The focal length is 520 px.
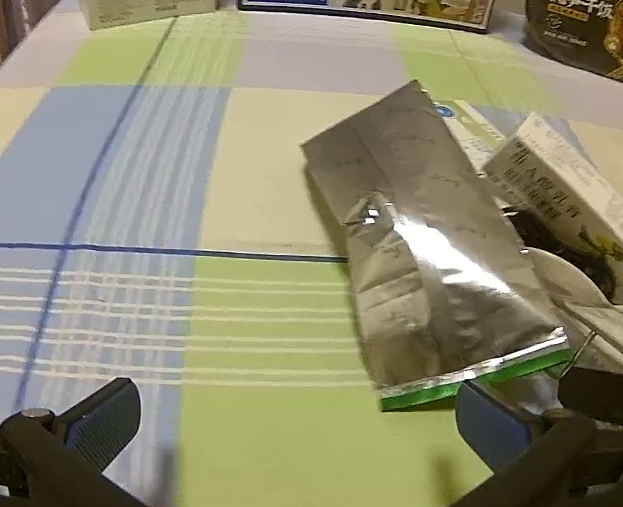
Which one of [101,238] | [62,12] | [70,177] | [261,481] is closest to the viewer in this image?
[261,481]

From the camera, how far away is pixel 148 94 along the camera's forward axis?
0.36 meters

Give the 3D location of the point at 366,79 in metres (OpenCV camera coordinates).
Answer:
(0.046, -0.145, 0.411)

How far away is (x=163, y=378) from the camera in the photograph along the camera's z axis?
20.8 cm

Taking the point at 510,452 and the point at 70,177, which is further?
the point at 70,177

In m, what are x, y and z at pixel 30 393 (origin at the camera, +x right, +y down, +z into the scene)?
(-0.120, 0.060, 0.192)

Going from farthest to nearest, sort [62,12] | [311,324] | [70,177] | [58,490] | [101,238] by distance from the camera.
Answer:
[62,12] → [70,177] → [101,238] → [311,324] → [58,490]

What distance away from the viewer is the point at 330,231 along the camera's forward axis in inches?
11.05

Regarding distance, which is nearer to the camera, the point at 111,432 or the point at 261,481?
the point at 111,432

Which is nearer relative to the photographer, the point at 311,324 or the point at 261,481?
the point at 261,481

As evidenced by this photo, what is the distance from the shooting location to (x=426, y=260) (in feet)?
0.70

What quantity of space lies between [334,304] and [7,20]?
4.807 feet

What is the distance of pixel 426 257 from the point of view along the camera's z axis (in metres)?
0.21

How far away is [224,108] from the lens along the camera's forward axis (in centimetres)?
35.6

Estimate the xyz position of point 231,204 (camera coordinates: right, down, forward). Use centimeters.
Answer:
(-4.5, -2.8, 28.7)

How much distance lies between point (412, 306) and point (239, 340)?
7.8 centimetres

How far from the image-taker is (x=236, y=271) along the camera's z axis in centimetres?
25.4

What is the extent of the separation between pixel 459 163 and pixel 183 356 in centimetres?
16.2

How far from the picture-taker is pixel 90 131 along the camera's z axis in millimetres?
322

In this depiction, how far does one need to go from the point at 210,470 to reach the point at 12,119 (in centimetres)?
29.3

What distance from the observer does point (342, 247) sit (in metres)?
0.27

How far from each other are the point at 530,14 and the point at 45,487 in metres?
0.59

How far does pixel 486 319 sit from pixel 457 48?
378mm
